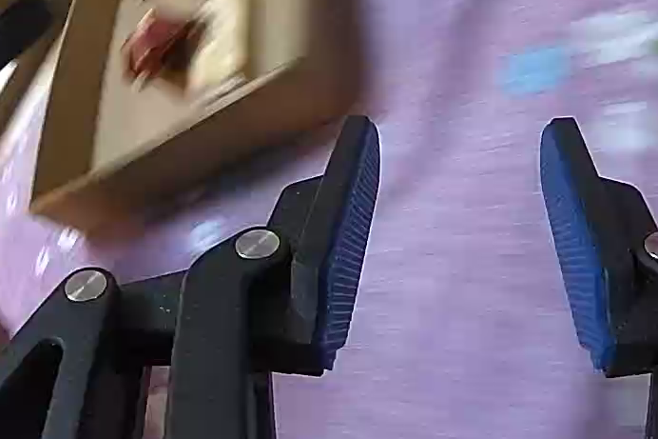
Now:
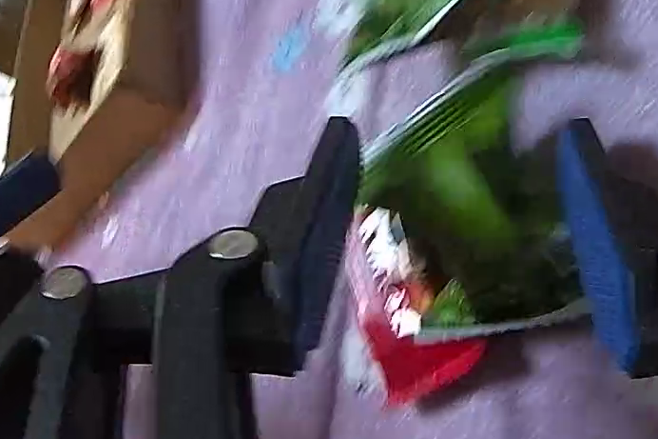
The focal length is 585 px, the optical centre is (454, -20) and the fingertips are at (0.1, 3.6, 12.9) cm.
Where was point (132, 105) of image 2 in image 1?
[289, 97]
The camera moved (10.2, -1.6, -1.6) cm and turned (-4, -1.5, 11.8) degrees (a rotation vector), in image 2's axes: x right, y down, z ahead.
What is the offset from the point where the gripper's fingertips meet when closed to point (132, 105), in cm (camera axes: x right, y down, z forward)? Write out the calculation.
Match in image 1: (289, 97)
Lens distortion: too large to triangulate
Depth by eye ≈ 24.1 cm
Right of the camera ≈ -15.2 cm
Down from the camera ≈ 5.9 cm
Offset = (right, down, depth) - fingertips = (-15.2, 5.9, 24.1) - (0.1, 3.6, 12.9) = (-15.3, 2.3, 11.2) cm
Is that point where the fingertips would close? no
